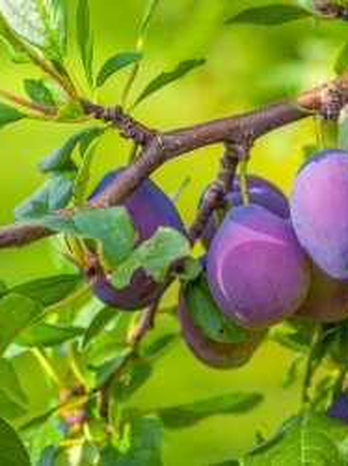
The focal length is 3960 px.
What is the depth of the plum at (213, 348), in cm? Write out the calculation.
Opposite edges: (176, 307), (260, 345)
Physical size ≈ 3.3 cm
Size in the image = √((260 − 176)² + (345 − 307)²) = 92 px
Distance from the camera = focal length × physical size / size in the image = 3960 × 3.3 / 92 = 142.0 cm
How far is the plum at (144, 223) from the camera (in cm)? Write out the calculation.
Opposite edges: (123, 167), (125, 311)
Physical size ≈ 4.9 cm
Size in the image = √((125 − 123)² + (311 − 167)²) = 144 px
Distance from the camera = focal length × physical size / size in the image = 3960 × 4.9 / 144 = 134.8 cm
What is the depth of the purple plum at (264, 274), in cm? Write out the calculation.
Opposite edges: (253, 203), (253, 328)
Physical size ≈ 4.3 cm
Size in the image = 328 − 203 = 125 px
Distance from the camera = focal length × physical size / size in the image = 3960 × 4.3 / 125 = 136.2 cm
